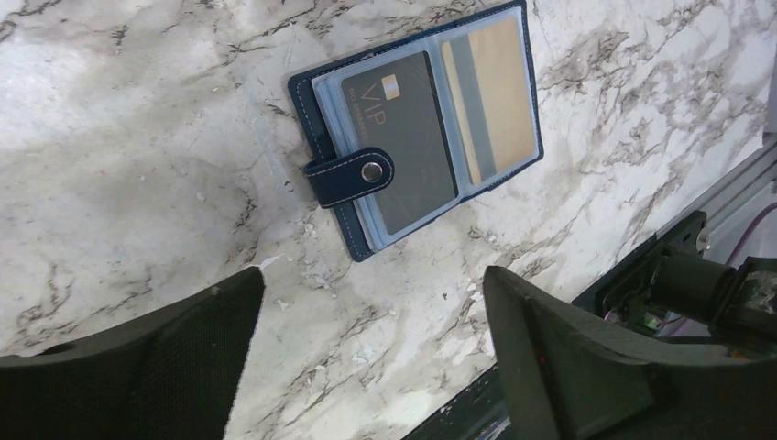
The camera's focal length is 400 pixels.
How far is the yellow-gold credit card at (484, 54) from the end effector fingertips?
A. 235 mm B. 369 mm C. 150 mm
C
whats the distance to the card holder at (416, 110) from the gripper fingers
A. 55 mm B. 188 mm C. 102 mm
C
